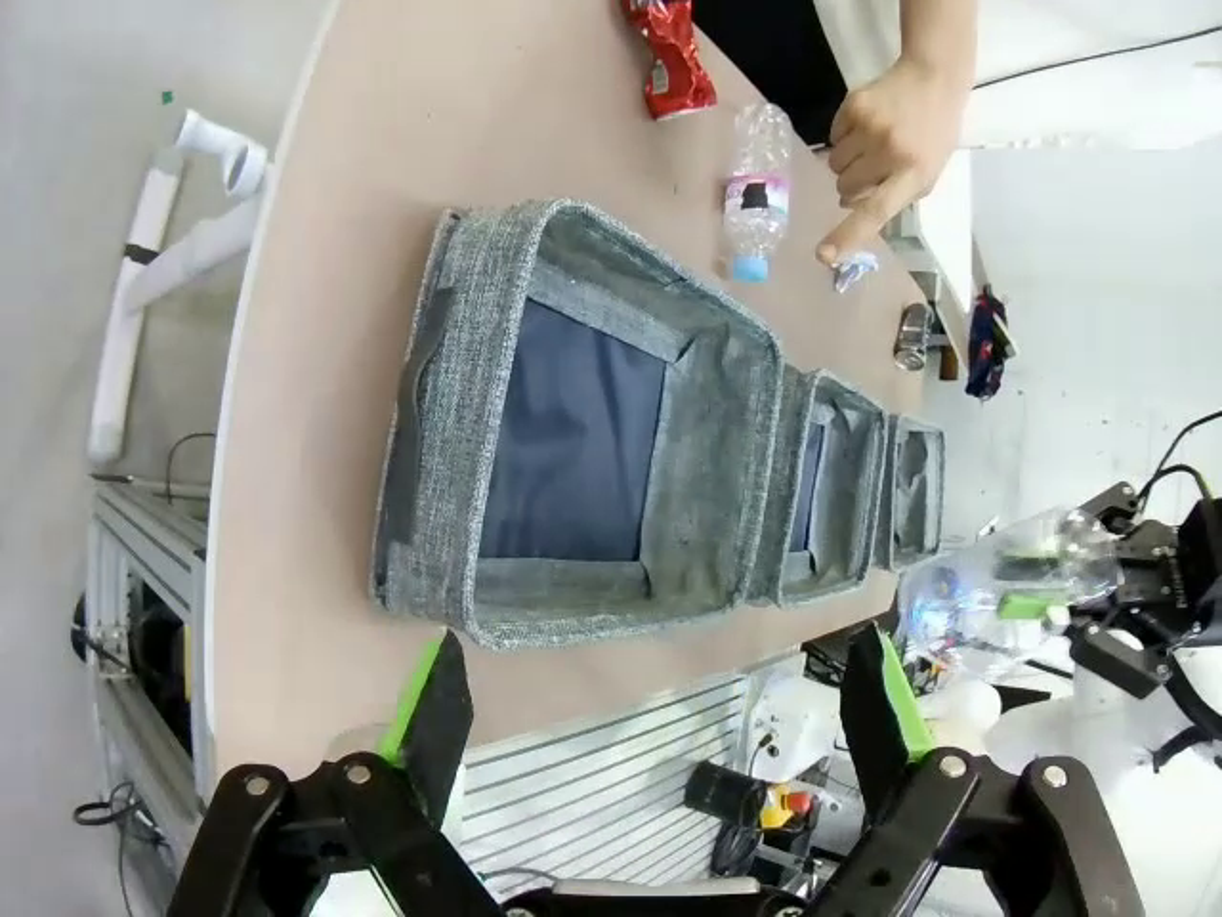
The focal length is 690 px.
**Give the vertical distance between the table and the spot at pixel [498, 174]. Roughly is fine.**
0 mm.

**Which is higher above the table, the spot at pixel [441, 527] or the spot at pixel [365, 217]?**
The spot at pixel [441, 527].

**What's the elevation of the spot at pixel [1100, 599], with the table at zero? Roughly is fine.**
341 mm.

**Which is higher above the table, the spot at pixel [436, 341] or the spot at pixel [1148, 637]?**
The spot at pixel [1148, 637].

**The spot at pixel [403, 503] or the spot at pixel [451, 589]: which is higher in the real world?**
The spot at pixel [451, 589].

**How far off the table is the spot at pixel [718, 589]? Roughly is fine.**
64 mm.

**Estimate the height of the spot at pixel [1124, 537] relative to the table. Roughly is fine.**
352 mm.

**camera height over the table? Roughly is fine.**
317 mm.

